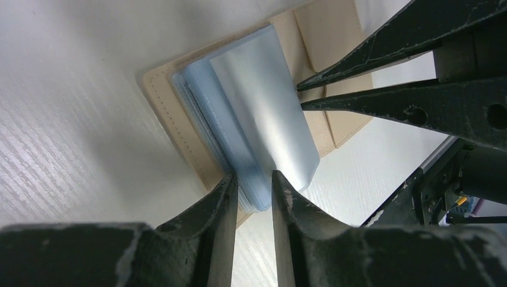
Compute the distance between the fingertips and the tan card holder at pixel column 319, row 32.
112 millimeters

